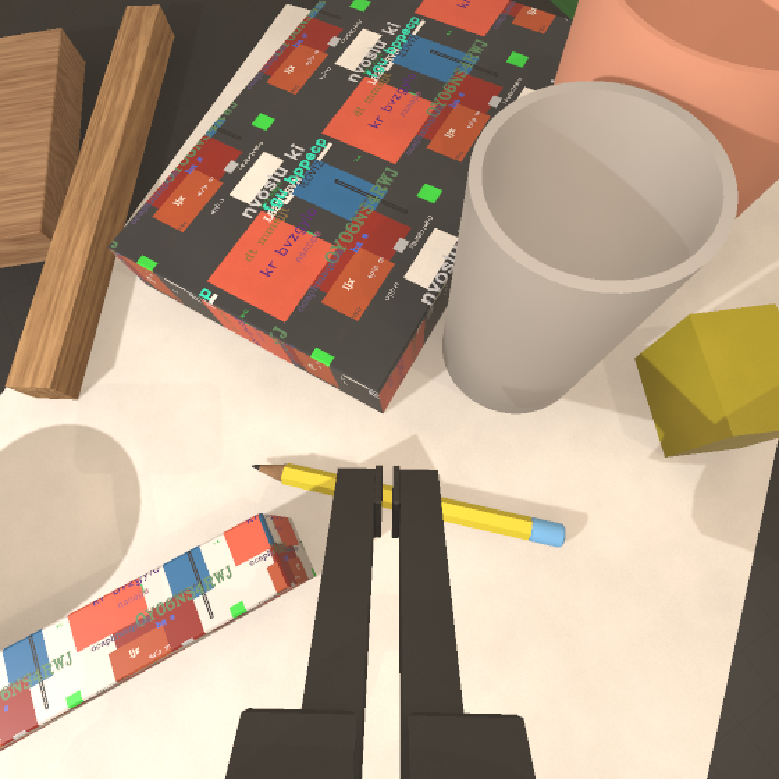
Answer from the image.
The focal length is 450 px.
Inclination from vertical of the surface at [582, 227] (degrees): 0 degrees
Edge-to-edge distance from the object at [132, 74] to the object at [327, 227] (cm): 2.3 cm
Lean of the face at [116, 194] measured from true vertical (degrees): 0 degrees
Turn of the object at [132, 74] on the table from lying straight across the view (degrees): 87 degrees
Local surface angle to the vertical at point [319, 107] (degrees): 90 degrees
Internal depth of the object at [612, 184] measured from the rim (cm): 11.7 cm
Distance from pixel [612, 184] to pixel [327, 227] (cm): 12.7 cm
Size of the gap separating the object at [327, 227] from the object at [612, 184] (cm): 0.4 cm
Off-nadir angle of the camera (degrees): 18 degrees
